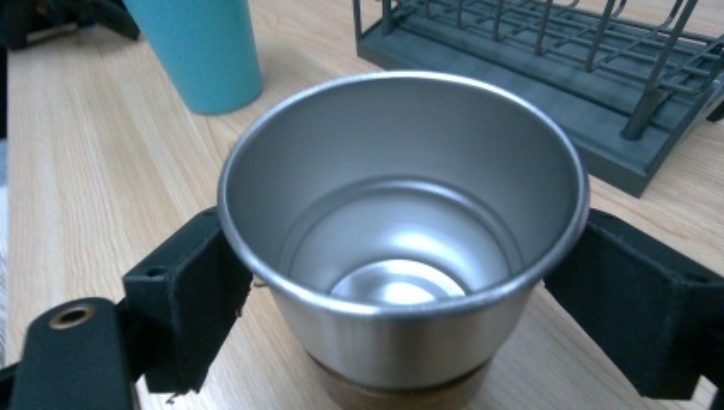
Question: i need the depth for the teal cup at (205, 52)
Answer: Looks like 23.1 centimeters.

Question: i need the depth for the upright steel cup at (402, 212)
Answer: Looks like 13.4 centimeters.

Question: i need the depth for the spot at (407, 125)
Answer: Looks like 11.3 centimeters.

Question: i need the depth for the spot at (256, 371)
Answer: Looks like 13.5 centimeters.

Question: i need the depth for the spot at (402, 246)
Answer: Looks like 14.1 centimeters.

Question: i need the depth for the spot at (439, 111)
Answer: Looks like 10.5 centimeters.

